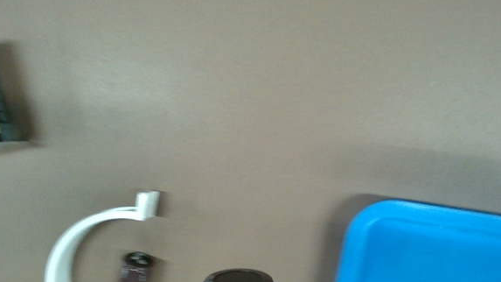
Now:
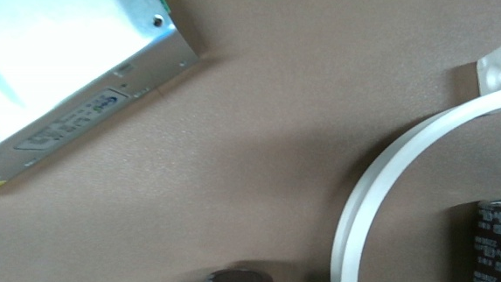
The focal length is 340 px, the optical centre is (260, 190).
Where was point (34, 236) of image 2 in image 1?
out of view
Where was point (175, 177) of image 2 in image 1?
[7, 190]
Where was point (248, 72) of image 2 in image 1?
[50, 155]
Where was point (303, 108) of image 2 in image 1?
[71, 181]
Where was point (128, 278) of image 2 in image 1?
out of view
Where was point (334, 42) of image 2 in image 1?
[91, 156]
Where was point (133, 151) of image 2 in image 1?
out of view
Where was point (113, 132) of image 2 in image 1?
out of view
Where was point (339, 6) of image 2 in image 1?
[97, 141]
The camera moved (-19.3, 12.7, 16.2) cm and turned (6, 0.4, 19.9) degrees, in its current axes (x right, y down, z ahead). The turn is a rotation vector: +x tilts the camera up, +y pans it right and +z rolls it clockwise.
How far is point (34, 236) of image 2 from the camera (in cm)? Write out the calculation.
Same point in image 1: out of view, so can't triangulate
Depth ≈ 17.0 cm
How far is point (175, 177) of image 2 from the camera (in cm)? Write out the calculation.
Same point in image 1: (7, 190)
Lens distortion: small
Corrected for the turn = (7, 190) rotated by (-6, -0.4, -19.9) degrees = (20, 314)
Disparity in x = 20 − 175 = -155 px
Pixels from centre = 20 − 260 = -240 px
Depth = (focal length × move right − pixels from centre × move ahead) ÷ disparity = (340 × (-19.3) − (-240) × 16.2) ÷ (-155) = (-6562 − (-3888)) ÷ (-155) = -2674 ÷ (-155) = 17.3 cm
